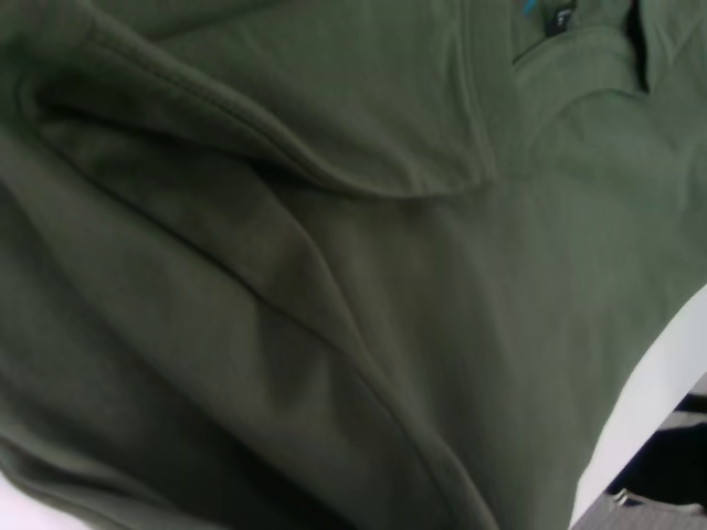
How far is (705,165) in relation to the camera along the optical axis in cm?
40.8

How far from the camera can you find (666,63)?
390 mm

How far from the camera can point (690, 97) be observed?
413 mm
